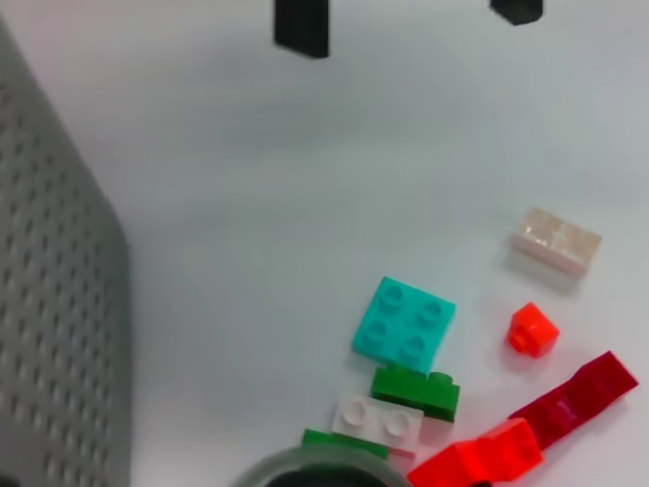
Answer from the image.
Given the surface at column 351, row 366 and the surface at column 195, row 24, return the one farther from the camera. the surface at column 195, row 24
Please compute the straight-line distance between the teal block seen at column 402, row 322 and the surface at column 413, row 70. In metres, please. 0.131 meters
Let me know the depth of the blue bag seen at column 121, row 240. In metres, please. not in the image
